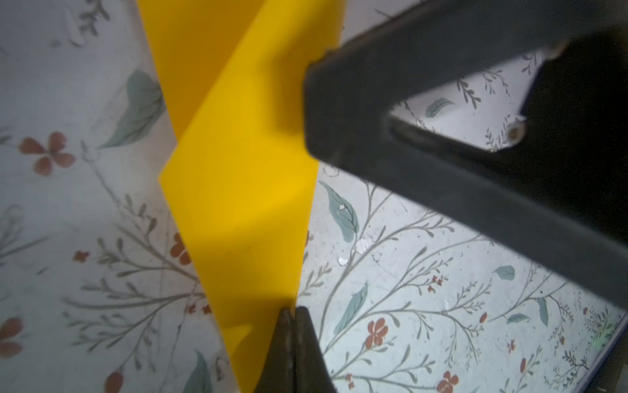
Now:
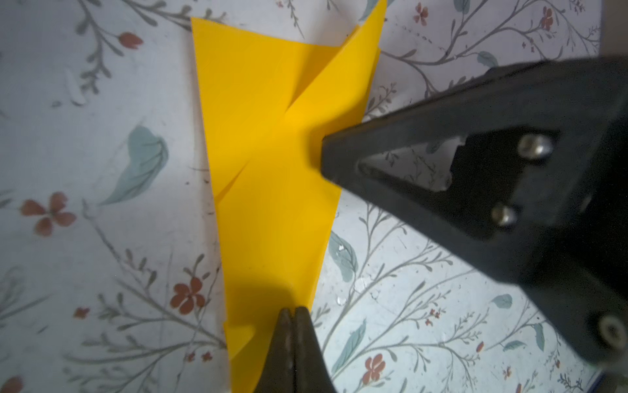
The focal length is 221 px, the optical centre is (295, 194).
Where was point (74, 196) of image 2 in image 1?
[73, 137]
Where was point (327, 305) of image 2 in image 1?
[328, 265]
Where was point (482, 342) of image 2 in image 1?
[485, 313]
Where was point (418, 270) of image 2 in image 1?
[420, 234]
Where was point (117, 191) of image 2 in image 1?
[116, 134]
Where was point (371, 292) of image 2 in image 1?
[373, 254]
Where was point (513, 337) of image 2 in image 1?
[517, 310]
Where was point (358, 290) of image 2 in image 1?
[359, 251]
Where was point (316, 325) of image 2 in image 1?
[318, 284]
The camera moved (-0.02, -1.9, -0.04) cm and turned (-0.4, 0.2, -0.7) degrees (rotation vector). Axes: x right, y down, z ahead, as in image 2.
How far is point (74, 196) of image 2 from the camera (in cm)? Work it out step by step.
In image 1: (73, 137)
Lens distortion: small
With the camera's turn undone = (73, 137) rotated by (0.4, -0.2, 0.7) degrees = (72, 132)
Disparity in y = 132 - 196 = -64 px
Pixels from centre = 132 - 194 = -62 px
Depth = (focal length * move down - pixels from centre * move ahead) / disparity = (221 * (-1.9) - (-62) * (-0.04)) / (-64) = (-419.9 - 2.48) / (-64) = -422.38 / (-64) = 6.6 cm
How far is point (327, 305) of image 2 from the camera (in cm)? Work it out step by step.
In image 1: (328, 265)
Lens distortion: small, but non-square pixels can throw off triangulation
Depth by eye ≈ 10.6 cm
